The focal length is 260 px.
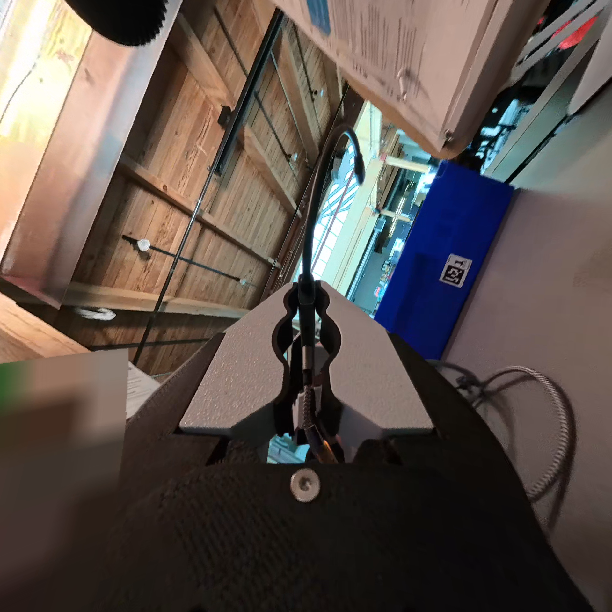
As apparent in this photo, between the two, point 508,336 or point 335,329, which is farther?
point 508,336

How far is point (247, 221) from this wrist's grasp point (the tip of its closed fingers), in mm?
4681

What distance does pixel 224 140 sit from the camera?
2.820 metres

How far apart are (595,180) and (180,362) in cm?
487.4

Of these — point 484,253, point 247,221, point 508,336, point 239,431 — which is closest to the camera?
point 239,431

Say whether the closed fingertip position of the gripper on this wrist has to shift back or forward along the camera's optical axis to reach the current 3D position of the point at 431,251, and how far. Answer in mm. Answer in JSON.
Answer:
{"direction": "forward", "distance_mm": 204}

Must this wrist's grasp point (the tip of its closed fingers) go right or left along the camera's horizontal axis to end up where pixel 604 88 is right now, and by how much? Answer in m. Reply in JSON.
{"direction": "right", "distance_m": 0.263}

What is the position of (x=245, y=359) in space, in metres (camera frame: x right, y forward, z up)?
(-0.019, 0.082, -0.017)

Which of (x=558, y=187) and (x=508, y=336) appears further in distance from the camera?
(x=558, y=187)

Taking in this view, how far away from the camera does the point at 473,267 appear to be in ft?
1.146

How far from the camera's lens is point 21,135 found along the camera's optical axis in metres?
1.380

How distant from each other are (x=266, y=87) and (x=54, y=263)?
375.4 centimetres

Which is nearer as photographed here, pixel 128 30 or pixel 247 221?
pixel 128 30

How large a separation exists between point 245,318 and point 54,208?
2015mm

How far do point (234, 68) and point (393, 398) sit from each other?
4216mm

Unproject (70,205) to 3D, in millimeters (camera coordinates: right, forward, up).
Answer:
(-1307, 1424, 560)

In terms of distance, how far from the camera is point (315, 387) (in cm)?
18.9

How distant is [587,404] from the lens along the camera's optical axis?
0.119m

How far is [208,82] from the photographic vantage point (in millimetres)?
2656

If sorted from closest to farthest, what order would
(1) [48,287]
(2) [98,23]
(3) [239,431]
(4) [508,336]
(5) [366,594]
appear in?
(5) [366,594], (3) [239,431], (4) [508,336], (2) [98,23], (1) [48,287]

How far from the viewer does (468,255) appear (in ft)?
1.148

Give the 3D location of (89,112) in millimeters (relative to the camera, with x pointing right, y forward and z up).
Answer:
(-1232, 1461, 1100)

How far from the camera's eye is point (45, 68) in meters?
1.371

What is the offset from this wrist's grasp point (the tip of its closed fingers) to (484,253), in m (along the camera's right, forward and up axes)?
(0.241, 0.195, 0.057)

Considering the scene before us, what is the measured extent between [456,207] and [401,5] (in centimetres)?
21.8

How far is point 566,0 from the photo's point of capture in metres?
1.095

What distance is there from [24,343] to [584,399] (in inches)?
66.04
